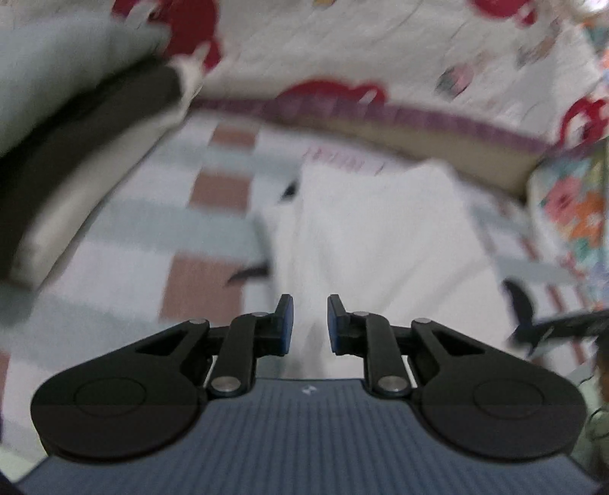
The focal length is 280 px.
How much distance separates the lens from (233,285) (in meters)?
0.25

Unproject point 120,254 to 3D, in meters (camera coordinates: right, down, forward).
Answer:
(-0.179, 0.011, 0.230)

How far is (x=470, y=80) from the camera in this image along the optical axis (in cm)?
39.0

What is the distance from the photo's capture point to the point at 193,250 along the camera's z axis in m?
0.26

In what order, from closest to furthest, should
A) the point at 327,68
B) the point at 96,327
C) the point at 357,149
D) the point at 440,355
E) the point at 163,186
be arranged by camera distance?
1. the point at 440,355
2. the point at 96,327
3. the point at 163,186
4. the point at 327,68
5. the point at 357,149

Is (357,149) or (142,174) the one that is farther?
(357,149)

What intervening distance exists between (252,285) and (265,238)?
0.06m

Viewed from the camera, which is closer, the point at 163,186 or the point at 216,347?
the point at 216,347

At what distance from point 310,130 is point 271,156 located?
0.12 m

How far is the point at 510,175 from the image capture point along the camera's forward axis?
1.854 ft

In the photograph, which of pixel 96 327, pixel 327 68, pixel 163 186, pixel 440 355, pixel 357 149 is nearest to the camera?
pixel 440 355

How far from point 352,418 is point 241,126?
0.46m

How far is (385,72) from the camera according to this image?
395 mm

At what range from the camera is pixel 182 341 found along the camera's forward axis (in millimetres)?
81

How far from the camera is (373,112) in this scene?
451 mm

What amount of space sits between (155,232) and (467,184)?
60.3cm

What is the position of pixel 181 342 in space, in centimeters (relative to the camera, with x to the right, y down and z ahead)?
(-4.0, 3.1, 8.0)

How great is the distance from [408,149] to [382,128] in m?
0.07

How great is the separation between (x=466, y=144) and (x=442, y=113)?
0.10 metres

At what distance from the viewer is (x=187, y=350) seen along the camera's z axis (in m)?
0.08

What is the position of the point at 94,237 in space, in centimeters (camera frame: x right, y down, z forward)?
(-21.6, -0.7, 22.8)

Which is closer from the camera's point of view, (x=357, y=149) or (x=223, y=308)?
(x=223, y=308)

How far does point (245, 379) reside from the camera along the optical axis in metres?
0.07
